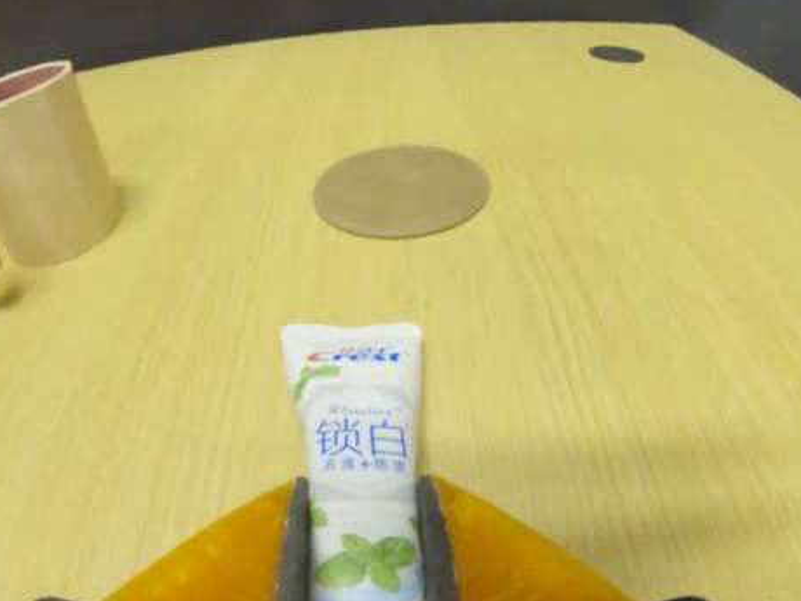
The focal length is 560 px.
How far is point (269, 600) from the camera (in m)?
0.09
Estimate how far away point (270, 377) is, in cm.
19.4
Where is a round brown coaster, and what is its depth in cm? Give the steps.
Pixel: (406, 190)
Edges: (314, 192), (488, 192)
Size in pixels = 488 - 314 = 174 px
Real size: about 9.1 cm
Distance from the camera = focal length * real size / size in pixels = 560 * 9.1 / 174 = 29.3 cm
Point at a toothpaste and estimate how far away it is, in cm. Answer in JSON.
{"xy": [350, 364], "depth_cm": 17.5}
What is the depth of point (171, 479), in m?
0.16
